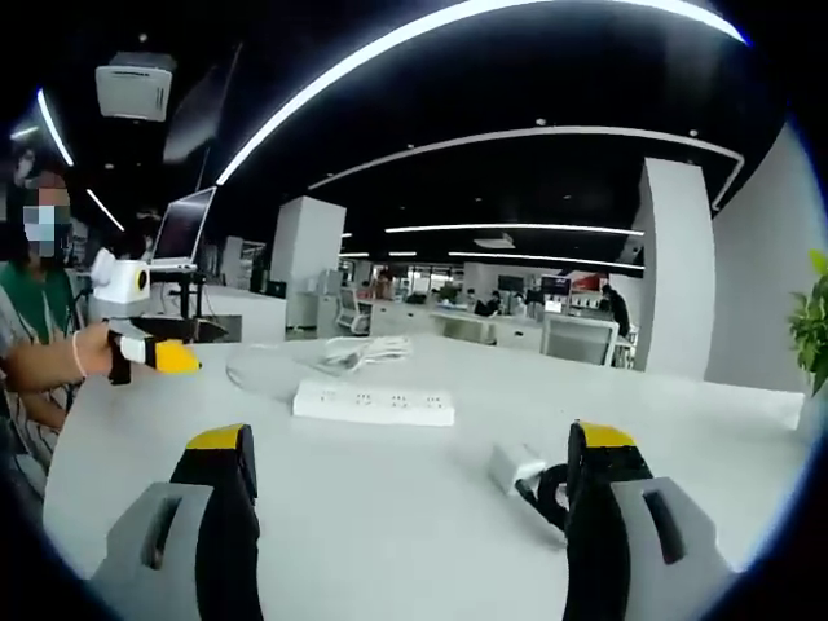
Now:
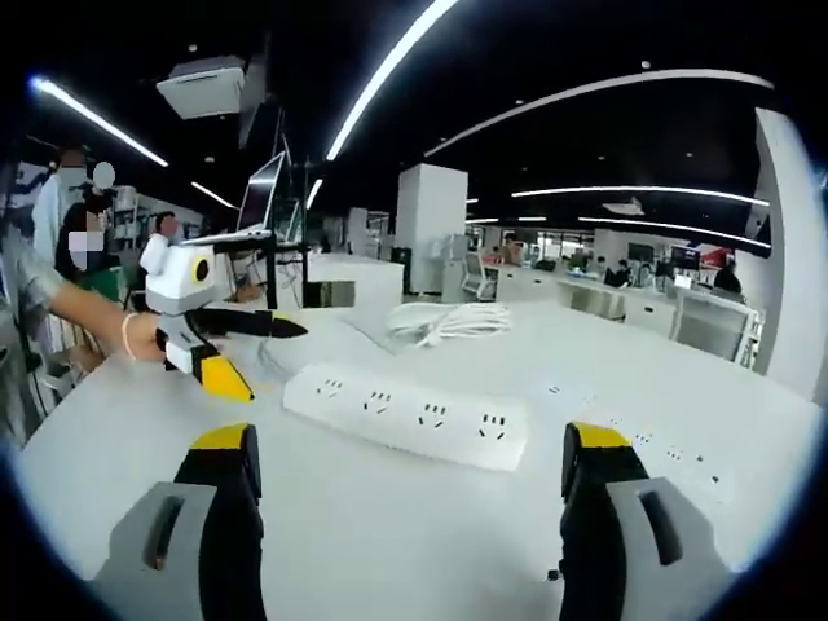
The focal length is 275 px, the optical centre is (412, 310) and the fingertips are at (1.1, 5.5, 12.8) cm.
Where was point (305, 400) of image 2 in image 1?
[313, 405]
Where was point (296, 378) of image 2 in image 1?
[298, 390]
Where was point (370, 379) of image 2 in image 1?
[351, 388]
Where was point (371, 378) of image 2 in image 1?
[351, 389]
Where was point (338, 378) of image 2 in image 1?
[329, 388]
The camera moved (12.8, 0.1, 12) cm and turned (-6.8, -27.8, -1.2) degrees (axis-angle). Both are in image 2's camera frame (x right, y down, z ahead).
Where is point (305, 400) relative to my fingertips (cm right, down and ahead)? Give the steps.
In image 1: (313, 405)
Lens distortion: small
With the camera's turn undone = (313, 405) rotated by (6.8, 27.8, 1.2) degrees = (450, 365)
Disparity in x = 450 - 305 = 145 px
Pixels from centre = 450 - 412 = 38 px
Depth = (focal length * move right - pixels from centre * move ahead) / disparity = (275 * 12.8 - 38 * 12) / 145 = (3520 - 456) / 145 = 3064 / 145 = 21.1 cm
Right of the camera: about -9.0 cm
Down from the camera: about 7.6 cm
Offset = (right, down, depth) - fingertips = (-9.0, 7.6, 21.1) - (1.1, 5.5, 12.8) = (-10.1, 2.1, 8.3) cm
Between the fingers? no
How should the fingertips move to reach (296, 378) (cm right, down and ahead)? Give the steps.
In image 1: (298, 390)
Lens distortion: small
With the camera's turn undone = (298, 390) rotated by (6.8, 27.8, 1.2) degrees = (437, 350)
Disparity in x = 437 - 296 = 141 px
Pixels from centre = 437 - 412 = 25 px
Depth = (focal length * move right - pixels from centre * move ahead) / disparity = (275 * 12.8 - 25 * 12) / 141 = (3520 - 300) / 141 = 3220 / 141 = 22.8 cm
Right of the camera: about -10.5 cm
Down from the camera: about 6.1 cm
Offset = (right, down, depth) - fingertips = (-10.5, 6.1, 22.8) - (1.1, 5.5, 12.8) = (-11.6, 0.6, 10.0) cm
Between the fingers? no
